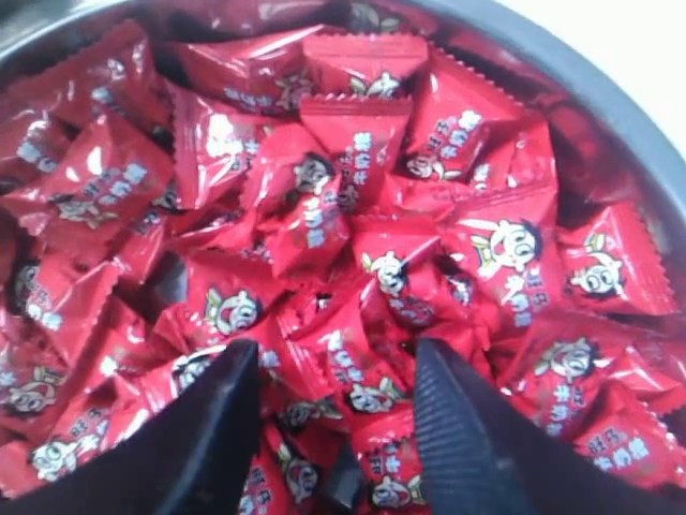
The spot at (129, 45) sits 12.3 cm from the camera.
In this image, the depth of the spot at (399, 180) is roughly 13.9 cm.
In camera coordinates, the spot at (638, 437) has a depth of 12.7 cm.
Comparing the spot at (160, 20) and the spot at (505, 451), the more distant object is the spot at (160, 20).
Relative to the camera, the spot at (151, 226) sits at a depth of 14.2 cm.
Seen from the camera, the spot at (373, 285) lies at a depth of 12.6 cm.
